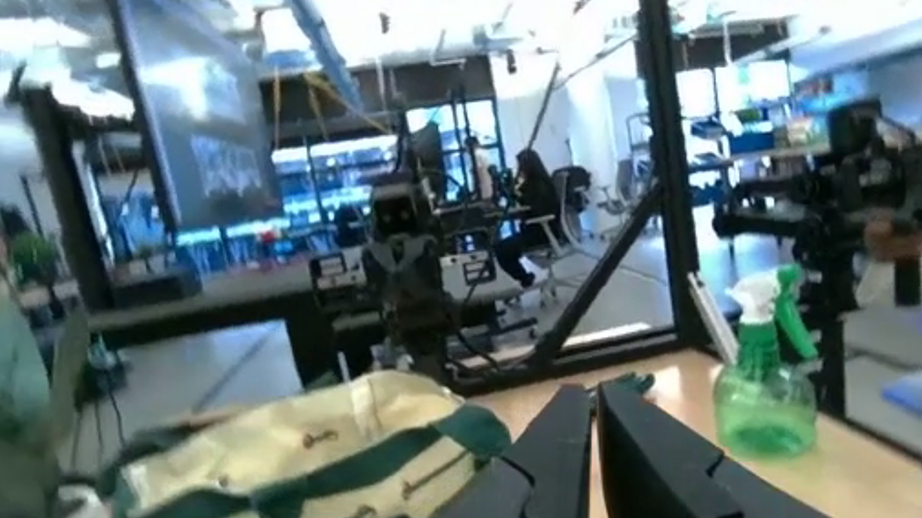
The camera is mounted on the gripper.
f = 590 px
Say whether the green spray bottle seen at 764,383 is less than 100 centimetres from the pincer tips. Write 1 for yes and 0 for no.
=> 1
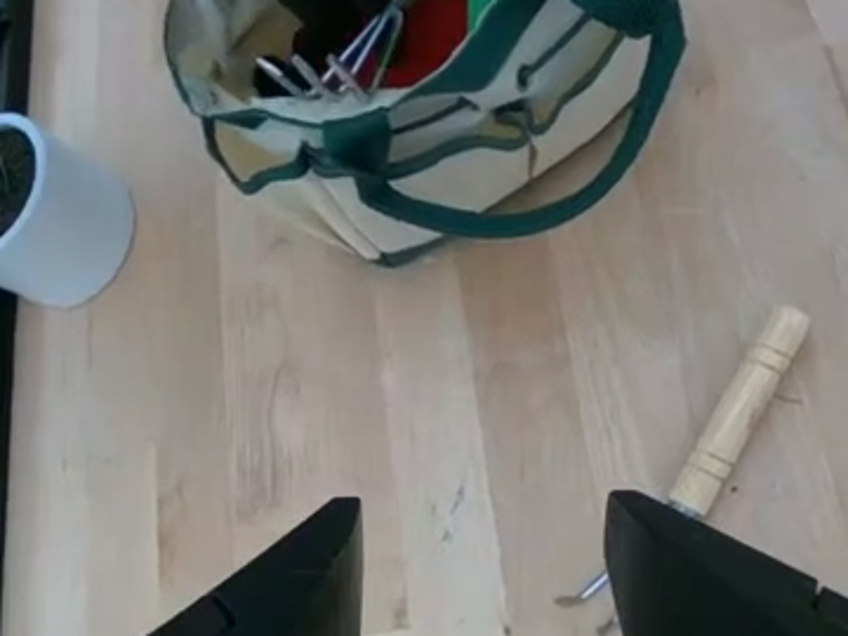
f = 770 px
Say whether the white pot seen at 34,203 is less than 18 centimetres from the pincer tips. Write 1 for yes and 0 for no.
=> 0
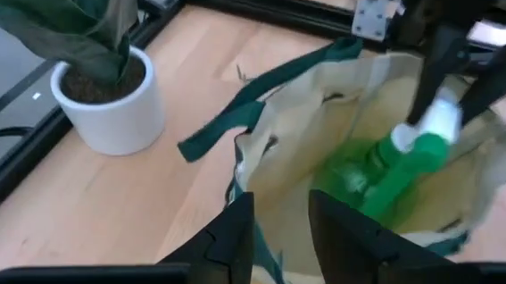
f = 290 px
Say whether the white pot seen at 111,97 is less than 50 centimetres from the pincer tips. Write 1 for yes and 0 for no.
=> 1
